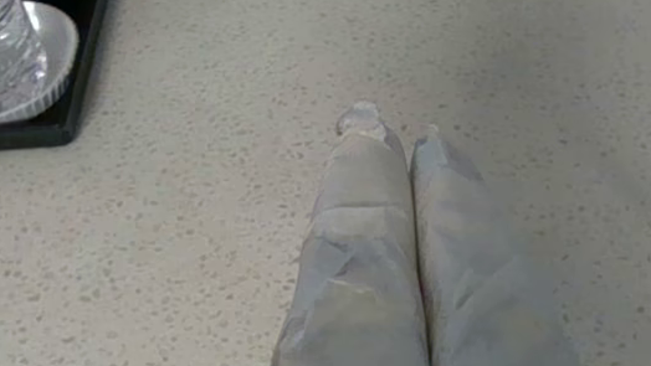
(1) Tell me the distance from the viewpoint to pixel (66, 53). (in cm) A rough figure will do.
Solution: roughly 39 cm
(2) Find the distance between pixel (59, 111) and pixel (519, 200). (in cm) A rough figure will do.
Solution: roughly 21 cm
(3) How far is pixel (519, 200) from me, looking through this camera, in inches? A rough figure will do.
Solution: roughly 13 in
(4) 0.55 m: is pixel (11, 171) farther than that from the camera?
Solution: nope
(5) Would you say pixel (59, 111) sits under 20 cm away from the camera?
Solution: nope
